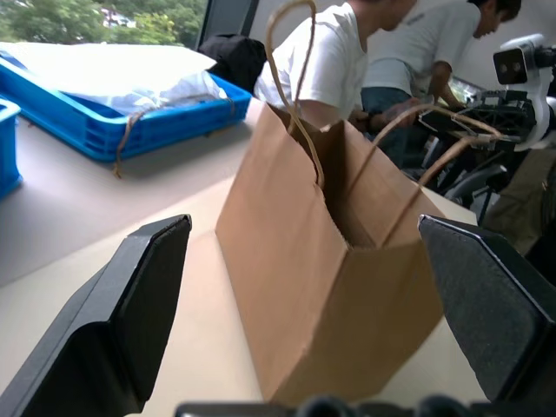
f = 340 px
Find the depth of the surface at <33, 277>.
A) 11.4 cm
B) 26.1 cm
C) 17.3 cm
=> B)
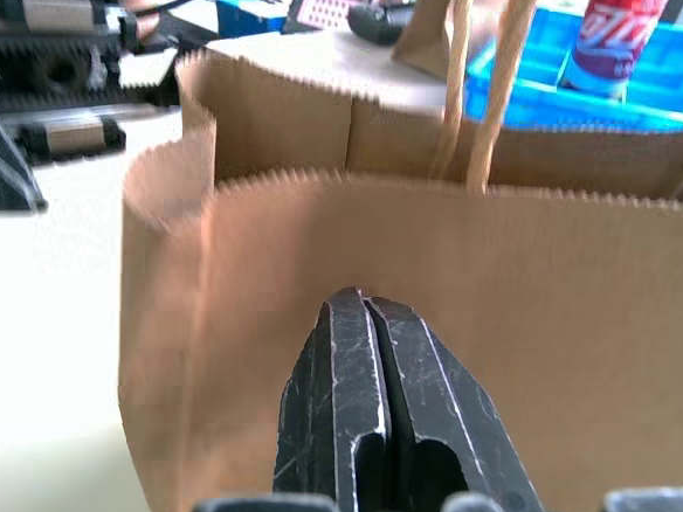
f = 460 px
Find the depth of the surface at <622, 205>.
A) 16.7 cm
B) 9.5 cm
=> B)
